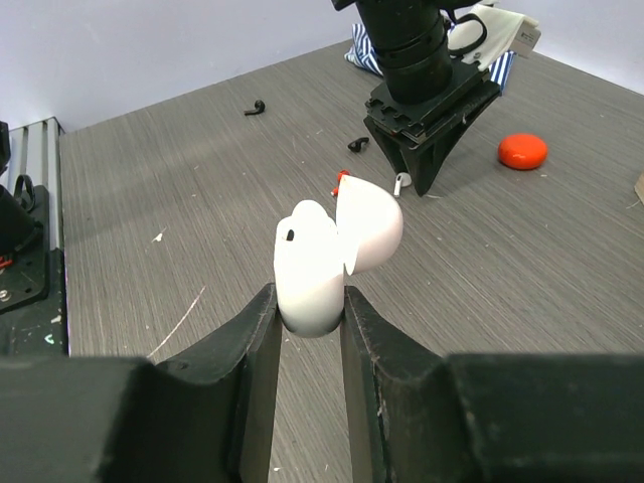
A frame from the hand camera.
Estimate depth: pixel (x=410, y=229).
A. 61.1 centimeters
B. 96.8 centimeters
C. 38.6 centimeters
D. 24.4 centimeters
C. 38.6 centimeters
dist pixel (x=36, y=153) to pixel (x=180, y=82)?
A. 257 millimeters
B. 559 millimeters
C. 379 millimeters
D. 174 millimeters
A. 257 millimeters
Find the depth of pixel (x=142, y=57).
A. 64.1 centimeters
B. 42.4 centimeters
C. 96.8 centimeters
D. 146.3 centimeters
A. 64.1 centimeters
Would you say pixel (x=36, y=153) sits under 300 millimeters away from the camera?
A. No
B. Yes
A. No
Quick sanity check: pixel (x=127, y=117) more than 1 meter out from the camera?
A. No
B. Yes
A. No
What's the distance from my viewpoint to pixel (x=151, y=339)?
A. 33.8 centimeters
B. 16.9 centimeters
A. 33.8 centimeters
